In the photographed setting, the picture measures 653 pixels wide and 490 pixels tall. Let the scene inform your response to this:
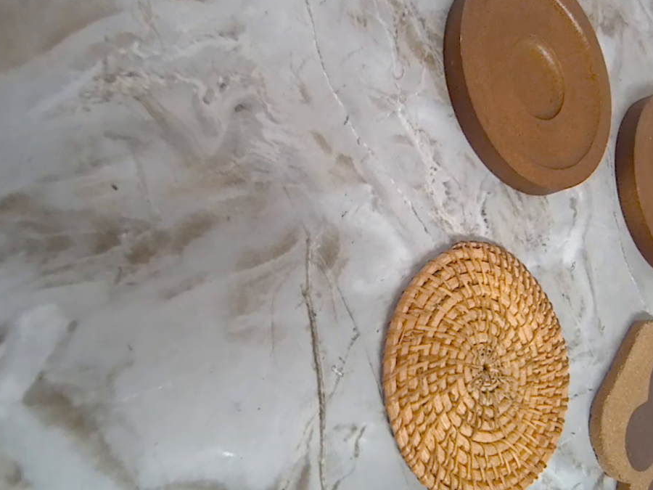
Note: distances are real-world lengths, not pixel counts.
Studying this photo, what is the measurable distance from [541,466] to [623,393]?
7.0 centimetres

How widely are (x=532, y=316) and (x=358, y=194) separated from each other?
10.3cm

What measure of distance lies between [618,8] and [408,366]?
0.861ft

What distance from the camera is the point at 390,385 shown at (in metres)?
0.185

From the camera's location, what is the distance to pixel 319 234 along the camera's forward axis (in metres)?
0.186

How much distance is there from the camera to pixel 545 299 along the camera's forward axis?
0.765 ft

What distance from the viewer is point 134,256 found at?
6.08 inches

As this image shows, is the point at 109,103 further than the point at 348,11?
No

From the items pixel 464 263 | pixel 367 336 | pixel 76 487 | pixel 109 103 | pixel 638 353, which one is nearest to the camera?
pixel 76 487

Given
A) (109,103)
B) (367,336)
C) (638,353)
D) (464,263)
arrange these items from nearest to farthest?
(109,103)
(367,336)
(464,263)
(638,353)

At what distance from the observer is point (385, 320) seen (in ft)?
0.636

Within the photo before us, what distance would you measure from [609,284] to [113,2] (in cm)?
26.4

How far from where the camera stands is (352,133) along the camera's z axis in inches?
7.88

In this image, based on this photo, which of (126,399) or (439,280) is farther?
(439,280)

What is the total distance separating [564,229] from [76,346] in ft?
0.753

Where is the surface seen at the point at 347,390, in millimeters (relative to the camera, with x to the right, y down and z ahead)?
(8, 52, 182)

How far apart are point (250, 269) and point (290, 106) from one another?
6.1 centimetres

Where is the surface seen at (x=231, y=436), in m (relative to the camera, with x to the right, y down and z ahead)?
(-0.031, 0.060, 0.159)

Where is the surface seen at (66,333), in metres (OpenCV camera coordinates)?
(-0.076, 0.025, 0.142)

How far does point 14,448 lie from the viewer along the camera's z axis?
13.2 centimetres

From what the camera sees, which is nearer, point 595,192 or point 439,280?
point 439,280

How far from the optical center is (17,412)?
0.439 feet

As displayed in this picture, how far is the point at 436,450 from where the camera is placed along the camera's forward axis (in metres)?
0.189
